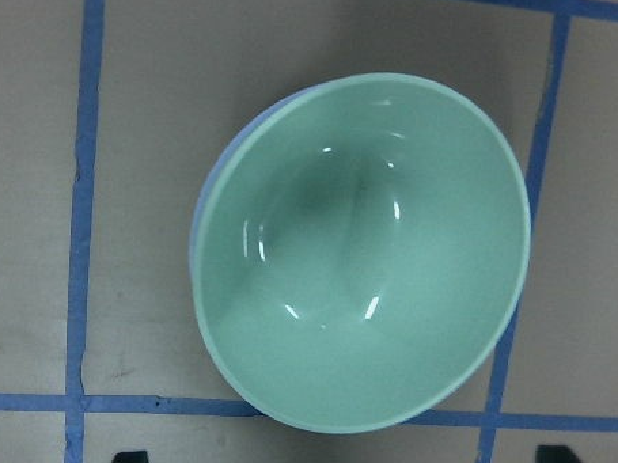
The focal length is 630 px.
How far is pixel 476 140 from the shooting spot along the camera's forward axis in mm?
277

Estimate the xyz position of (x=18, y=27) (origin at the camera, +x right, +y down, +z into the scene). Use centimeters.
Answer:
(-14.3, -10.0, 30.5)

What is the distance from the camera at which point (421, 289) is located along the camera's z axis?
0.326 m

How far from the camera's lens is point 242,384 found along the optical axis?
0.264 metres

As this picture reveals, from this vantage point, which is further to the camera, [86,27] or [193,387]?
[193,387]

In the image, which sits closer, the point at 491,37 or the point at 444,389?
the point at 444,389

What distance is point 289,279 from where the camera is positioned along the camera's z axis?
33.3 cm

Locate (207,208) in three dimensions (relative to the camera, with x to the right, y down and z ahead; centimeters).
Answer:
(-4.1, -0.9, 25.5)

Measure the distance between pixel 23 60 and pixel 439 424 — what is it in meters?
0.303

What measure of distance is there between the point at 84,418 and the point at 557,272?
11.05 inches

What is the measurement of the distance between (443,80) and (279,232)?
0.120m

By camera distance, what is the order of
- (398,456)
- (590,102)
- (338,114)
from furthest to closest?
(398,456)
(590,102)
(338,114)

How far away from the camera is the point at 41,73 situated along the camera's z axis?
12.23 inches

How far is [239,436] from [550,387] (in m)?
0.187

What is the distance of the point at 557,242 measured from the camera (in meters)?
0.365

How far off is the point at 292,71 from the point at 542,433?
262mm

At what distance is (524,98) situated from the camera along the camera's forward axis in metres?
0.348

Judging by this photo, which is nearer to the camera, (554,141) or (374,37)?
(374,37)

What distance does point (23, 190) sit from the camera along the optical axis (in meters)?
0.319

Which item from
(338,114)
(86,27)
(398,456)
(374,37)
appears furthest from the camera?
(398,456)

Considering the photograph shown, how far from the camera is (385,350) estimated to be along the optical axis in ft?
1.033

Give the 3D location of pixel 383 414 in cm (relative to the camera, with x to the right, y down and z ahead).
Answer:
(3.3, 8.2, 28.2)
